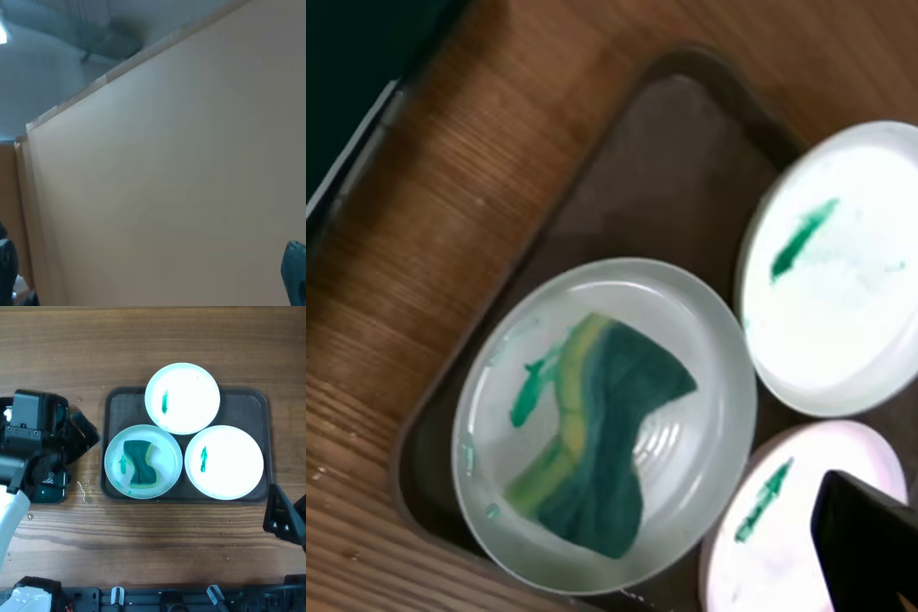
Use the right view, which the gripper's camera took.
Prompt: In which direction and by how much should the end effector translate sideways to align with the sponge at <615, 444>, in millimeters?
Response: right by 43 millimeters

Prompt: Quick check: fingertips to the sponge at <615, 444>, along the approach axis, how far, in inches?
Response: 6.7 inches

